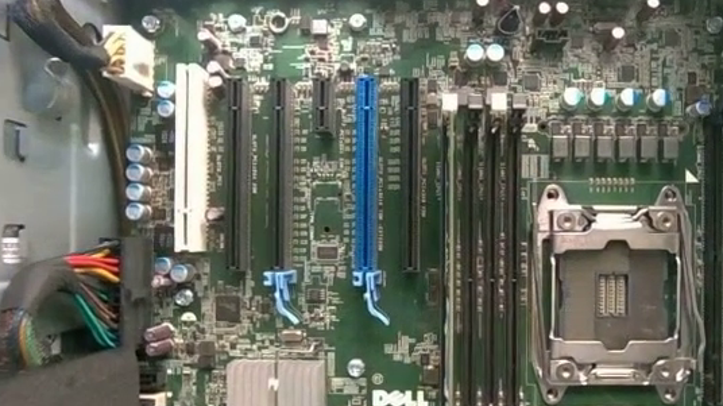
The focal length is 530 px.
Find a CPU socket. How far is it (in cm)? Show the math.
Pixel: (609, 297)
Opposite edges: (613, 207), (613, 385)
Apparent size = 385 - 207 = 178 px
True size ≈ 8.4 cm
Distance = focal length · true size / apparent size = 530 · 8.4 / 178 = 25.0 cm
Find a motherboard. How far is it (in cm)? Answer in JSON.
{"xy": [494, 207], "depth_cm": 25.5}
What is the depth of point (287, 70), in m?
0.258
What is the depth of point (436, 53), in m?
0.258
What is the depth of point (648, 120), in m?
0.257
